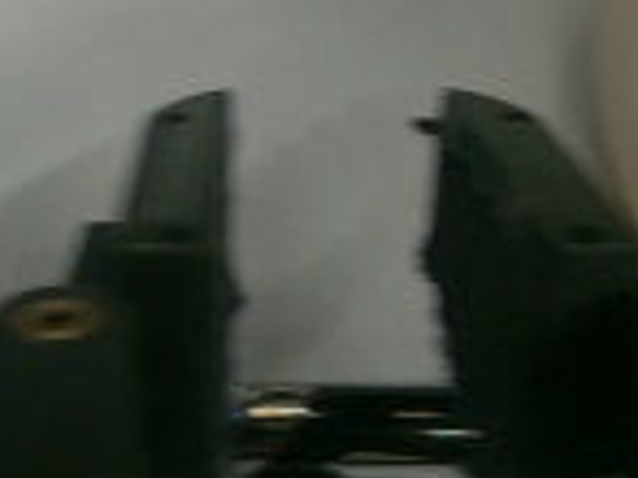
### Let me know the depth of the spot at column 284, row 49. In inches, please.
5.9 inches.

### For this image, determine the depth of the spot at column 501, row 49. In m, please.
0.155 meters.

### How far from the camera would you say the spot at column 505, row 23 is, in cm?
15.6 centimeters.

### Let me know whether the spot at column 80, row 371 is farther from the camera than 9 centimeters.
Nope.

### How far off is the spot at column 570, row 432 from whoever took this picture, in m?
0.082 meters.

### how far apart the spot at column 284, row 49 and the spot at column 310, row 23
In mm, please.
7 millimeters.

